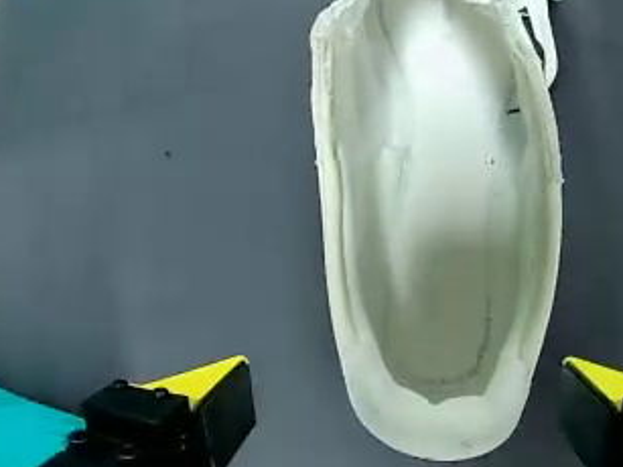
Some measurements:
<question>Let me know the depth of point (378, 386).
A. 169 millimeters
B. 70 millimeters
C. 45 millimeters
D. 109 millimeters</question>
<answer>D</answer>
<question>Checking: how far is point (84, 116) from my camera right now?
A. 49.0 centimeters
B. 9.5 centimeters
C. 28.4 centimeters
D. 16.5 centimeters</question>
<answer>C</answer>
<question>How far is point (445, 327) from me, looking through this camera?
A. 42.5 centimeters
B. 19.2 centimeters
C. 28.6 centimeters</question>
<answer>B</answer>
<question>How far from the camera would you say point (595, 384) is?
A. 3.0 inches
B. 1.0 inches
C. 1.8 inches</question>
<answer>A</answer>
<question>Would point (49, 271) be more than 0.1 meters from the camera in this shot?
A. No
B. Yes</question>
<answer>B</answer>
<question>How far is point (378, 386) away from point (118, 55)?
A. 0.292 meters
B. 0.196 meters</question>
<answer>A</answer>
